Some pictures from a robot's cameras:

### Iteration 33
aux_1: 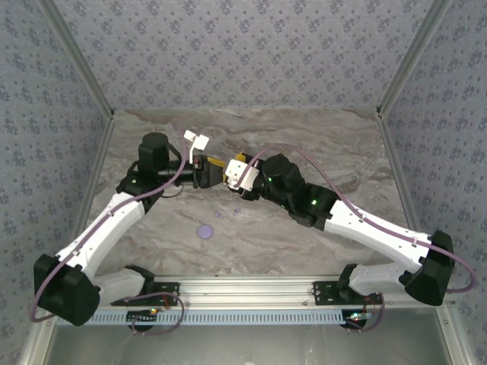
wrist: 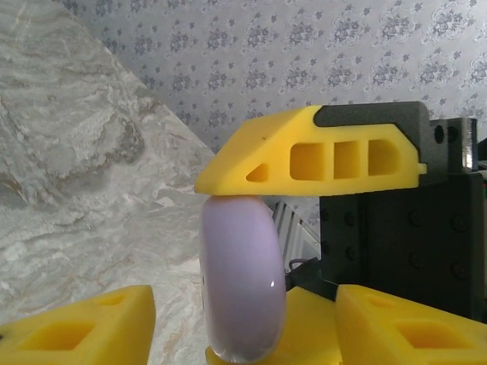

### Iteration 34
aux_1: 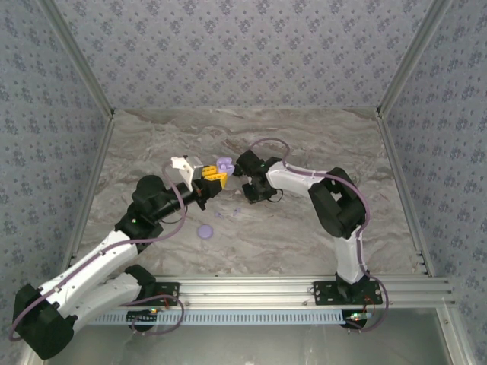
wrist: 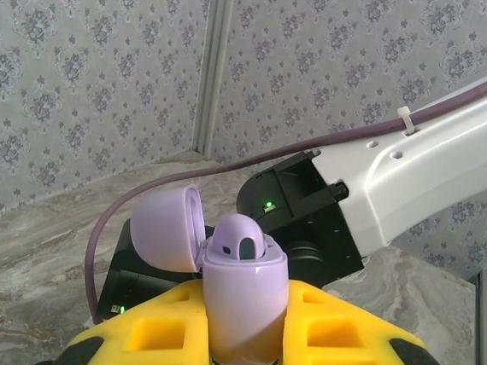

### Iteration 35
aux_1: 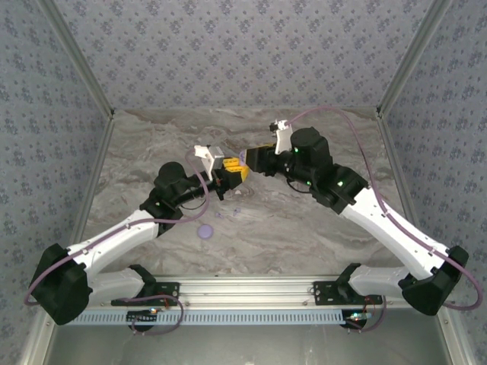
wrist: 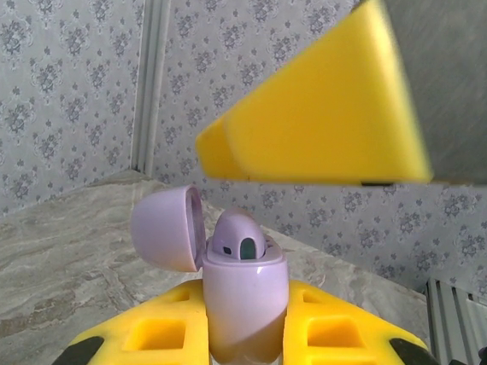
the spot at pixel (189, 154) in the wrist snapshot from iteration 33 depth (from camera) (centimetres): 67
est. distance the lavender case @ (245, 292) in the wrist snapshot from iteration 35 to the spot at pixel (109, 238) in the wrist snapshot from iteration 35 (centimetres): 57
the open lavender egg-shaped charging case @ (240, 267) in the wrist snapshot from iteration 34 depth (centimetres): 7
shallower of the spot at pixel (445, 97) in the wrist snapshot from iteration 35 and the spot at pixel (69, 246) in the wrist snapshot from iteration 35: spot at pixel (445, 97) in the wrist snapshot from iteration 35
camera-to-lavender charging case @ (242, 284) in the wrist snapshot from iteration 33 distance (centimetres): 8
